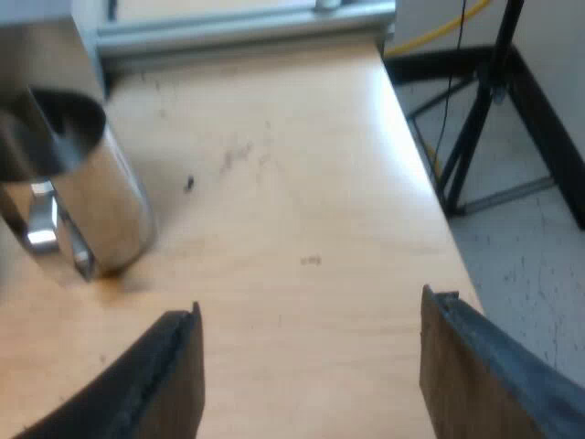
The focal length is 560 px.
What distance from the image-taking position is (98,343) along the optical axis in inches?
12.35

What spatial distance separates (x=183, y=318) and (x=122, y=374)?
2.3 centimetres

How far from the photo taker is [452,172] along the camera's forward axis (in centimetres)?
110.8

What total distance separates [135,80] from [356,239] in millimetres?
234

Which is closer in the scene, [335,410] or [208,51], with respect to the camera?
[335,410]

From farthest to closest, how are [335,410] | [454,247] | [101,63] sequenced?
[101,63]
[454,247]
[335,410]

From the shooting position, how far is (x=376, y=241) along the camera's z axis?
1.150 feet

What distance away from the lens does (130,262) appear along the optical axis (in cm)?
34.6

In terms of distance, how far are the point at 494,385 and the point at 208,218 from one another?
29.4cm

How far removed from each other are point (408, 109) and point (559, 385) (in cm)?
153.6

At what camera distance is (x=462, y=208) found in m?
1.293

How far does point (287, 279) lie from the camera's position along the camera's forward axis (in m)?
0.335

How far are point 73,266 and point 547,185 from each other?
4.193ft

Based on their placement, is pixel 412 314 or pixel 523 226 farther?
pixel 523 226

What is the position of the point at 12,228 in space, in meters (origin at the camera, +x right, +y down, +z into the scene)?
(-0.153, -0.001, 0.299)

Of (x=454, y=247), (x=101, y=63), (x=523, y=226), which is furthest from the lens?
(x=523, y=226)

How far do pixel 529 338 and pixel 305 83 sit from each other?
89.7 centimetres

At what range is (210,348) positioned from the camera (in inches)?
12.19

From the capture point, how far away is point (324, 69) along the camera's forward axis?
1.497 ft

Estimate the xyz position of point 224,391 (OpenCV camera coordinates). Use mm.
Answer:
(-40, 85, 295)

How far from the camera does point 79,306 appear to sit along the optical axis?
0.328m

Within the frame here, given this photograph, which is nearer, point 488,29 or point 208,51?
point 208,51

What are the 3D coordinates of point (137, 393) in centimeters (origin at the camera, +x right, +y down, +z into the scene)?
(-2.4, 2.4, 8.4)
